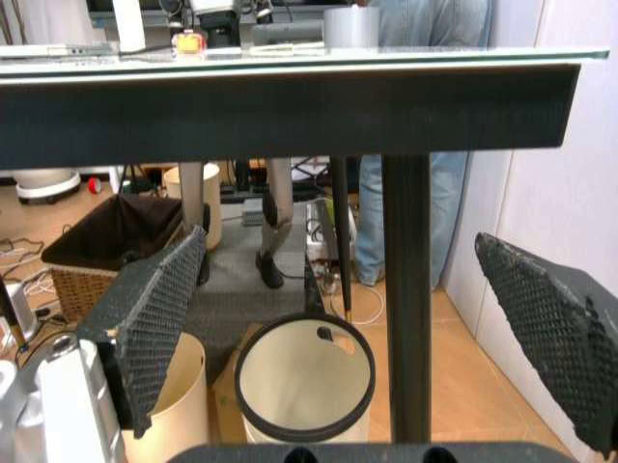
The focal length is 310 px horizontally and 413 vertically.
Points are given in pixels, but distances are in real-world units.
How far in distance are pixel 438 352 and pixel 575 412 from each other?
1141mm

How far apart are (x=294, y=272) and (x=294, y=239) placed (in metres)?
0.235

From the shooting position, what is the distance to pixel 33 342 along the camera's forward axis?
3.881ft

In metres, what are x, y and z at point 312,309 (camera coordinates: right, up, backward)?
(0.022, -0.207, -1.125)

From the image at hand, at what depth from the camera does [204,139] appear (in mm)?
189

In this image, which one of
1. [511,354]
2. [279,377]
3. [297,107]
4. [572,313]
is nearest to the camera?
[572,313]

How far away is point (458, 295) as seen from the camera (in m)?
1.223

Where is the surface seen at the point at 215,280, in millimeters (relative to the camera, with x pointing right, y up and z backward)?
(-367, -146, -1271)

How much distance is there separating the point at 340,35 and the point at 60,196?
8.572 ft

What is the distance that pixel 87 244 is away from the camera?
1111 mm

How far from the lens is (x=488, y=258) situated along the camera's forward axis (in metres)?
0.109

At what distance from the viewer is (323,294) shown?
129.1 cm

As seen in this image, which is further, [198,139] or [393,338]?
[393,338]

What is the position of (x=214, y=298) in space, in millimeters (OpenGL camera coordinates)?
(-346, -188, -1186)

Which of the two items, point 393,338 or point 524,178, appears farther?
point 524,178

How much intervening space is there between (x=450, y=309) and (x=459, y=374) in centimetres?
29.0

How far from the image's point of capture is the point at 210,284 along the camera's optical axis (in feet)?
4.126

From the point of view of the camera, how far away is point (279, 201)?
1014mm

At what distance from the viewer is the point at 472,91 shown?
18.0cm

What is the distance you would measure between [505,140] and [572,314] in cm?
14.0

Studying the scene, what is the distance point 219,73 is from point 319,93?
56 millimetres

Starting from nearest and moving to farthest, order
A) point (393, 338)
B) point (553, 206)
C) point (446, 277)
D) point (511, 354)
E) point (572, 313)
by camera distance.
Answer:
point (572, 313) < point (393, 338) < point (553, 206) < point (511, 354) < point (446, 277)

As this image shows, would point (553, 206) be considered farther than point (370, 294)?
No
